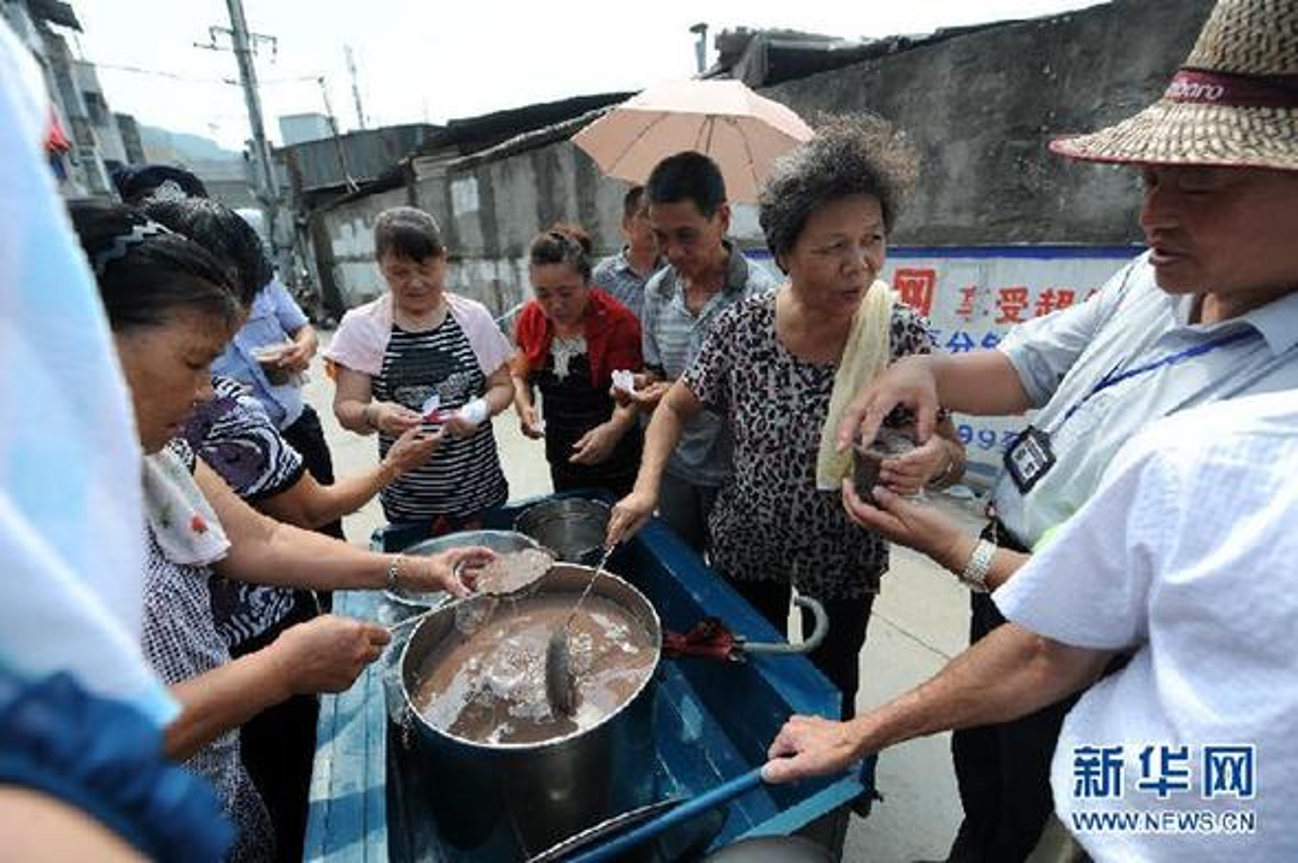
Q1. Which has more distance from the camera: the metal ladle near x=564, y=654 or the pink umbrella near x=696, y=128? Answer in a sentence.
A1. The pink umbrella is further.

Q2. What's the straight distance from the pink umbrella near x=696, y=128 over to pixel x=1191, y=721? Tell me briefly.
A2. Somewhere around 2.39m.

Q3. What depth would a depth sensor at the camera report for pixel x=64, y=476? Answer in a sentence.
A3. It's about 0.50m away.

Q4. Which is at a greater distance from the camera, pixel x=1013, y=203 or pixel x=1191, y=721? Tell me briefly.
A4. Looks like pixel x=1013, y=203.

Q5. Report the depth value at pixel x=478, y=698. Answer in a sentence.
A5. The camera is 1.29m from pixel x=478, y=698.

